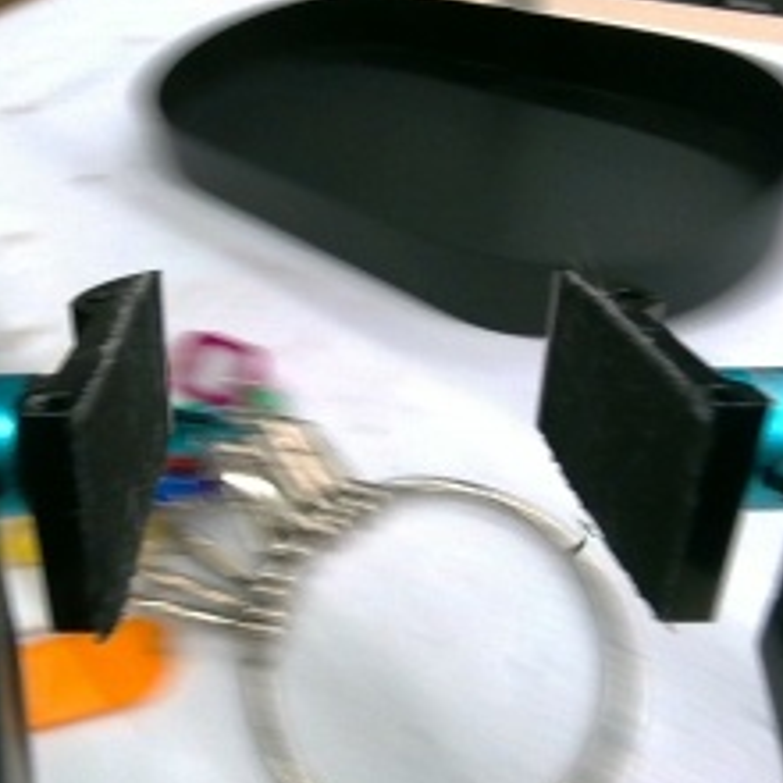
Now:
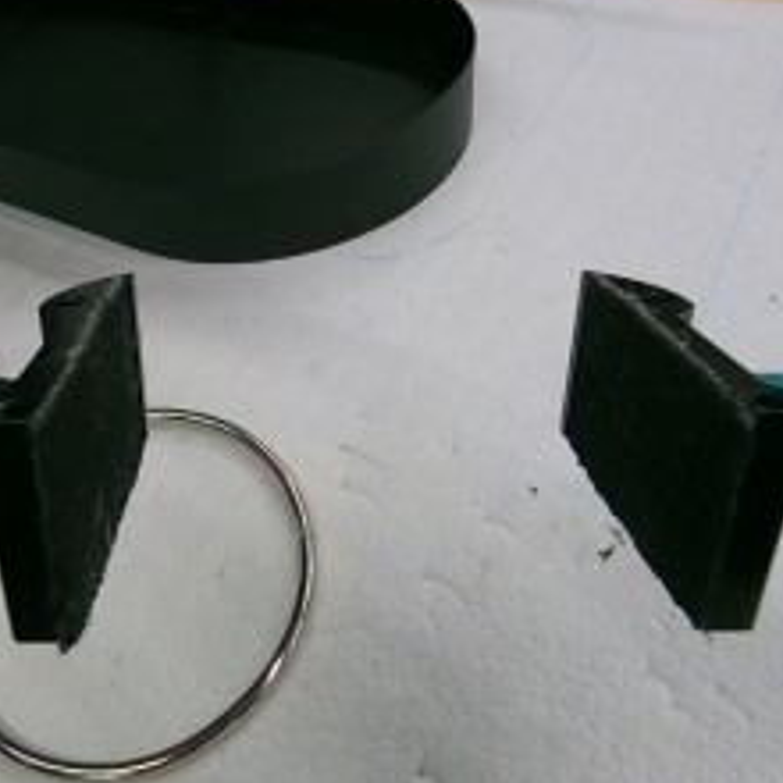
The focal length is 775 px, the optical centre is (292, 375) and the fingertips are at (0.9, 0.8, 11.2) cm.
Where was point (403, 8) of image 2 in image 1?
[729, 90]
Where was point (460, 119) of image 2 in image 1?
[782, 207]
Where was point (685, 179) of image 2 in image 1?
out of view
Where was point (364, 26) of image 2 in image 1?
[674, 102]
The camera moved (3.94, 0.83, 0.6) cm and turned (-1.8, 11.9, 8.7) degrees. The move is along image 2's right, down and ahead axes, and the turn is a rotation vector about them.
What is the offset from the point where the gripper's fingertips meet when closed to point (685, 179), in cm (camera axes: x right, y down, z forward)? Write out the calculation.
Same point in image 1: out of view, so can't triangulate
Depth: about 23.9 cm
Right of the camera = (x - centre x) * depth / focal length = (685 - 292) * 23.9 / 775 = 12.1 cm
Down from the camera = (y - centre y) * depth / focal length = (179 - 375) * 23.9 / 775 = -6.0 cm
From the fingertips = (right, down, depth) - fingertips = (12.1, -6.0, 23.9) - (0.9, 0.8, 11.2) = (11.2, -6.8, 12.7) cm
Between the fingers? no
